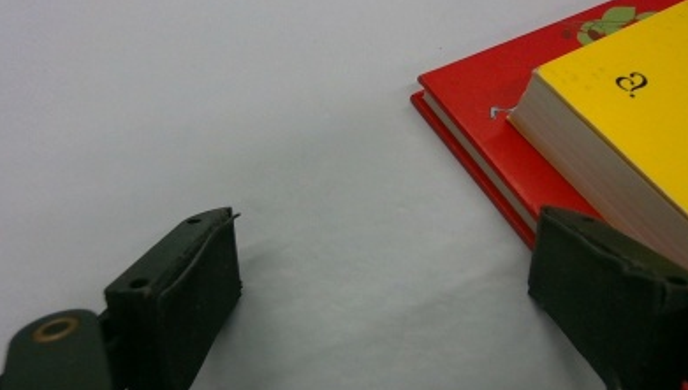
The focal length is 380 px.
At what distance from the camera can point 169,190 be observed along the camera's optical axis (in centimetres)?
11.8

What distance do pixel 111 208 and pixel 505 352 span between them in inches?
4.60

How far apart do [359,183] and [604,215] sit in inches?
2.60

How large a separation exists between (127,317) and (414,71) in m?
0.12

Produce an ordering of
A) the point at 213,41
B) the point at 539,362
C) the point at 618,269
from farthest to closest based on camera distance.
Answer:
1. the point at 213,41
2. the point at 539,362
3. the point at 618,269

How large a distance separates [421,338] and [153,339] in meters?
0.06

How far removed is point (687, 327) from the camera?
0.05 m

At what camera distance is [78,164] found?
0.12 meters

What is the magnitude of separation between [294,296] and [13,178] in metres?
0.10

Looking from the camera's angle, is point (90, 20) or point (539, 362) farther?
point (90, 20)

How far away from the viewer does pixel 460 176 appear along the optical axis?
0.12 metres

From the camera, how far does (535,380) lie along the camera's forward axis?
0.09 meters

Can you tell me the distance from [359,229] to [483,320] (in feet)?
0.13

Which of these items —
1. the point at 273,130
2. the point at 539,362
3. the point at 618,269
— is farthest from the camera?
the point at 273,130

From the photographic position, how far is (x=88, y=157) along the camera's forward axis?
0.408 feet

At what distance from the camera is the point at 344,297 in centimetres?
10.0

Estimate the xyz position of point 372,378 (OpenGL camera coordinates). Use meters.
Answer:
(0.007, -0.044, -0.090)

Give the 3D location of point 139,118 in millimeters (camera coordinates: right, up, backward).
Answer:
(-69, 26, -132)

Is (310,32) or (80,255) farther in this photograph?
(310,32)

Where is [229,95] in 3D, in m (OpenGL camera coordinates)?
(-0.040, 0.035, -0.136)

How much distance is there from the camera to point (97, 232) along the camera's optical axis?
0.365 feet

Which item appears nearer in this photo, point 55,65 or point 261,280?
point 261,280

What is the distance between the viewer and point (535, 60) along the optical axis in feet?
0.41
